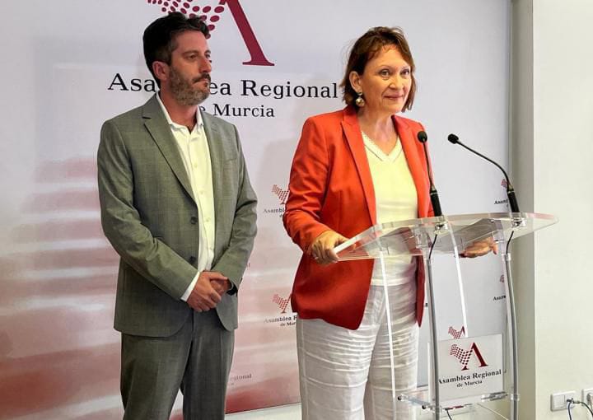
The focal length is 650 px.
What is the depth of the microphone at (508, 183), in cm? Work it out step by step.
Edge pixels: (450, 133), (519, 212)
Real size parallel to the image plane ≈ 26.6 cm
Size in pixels = sqrt((519 - 450)^2 + (212 - 133)^2) = 105 px
Distance = focal length * real size / size in pixels = 650 * 26.6 / 105 = 164.7 cm
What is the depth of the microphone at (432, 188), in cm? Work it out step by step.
Edge pixels: (421, 130), (438, 216)
Real size parallel to the image plane ≈ 21.7 cm
Size in pixels = sqrt((438 - 421)^2 + (216 - 130)^2) = 88 px
Distance = focal length * real size / size in pixels = 650 * 21.7 / 88 = 160.3 cm
